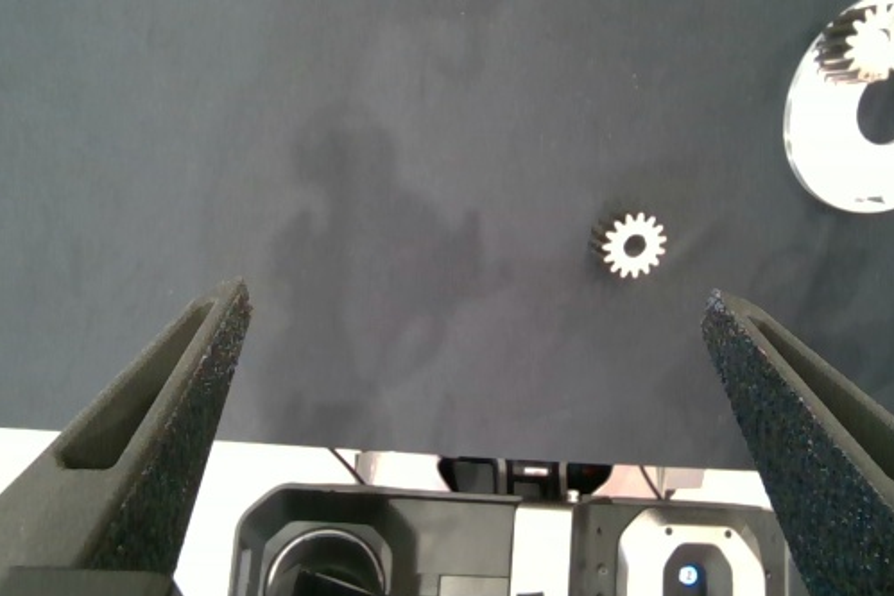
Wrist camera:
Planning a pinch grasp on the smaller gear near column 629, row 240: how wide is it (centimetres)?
Roughly 4.4 cm
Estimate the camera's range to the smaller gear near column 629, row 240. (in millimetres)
Roughly 378 mm
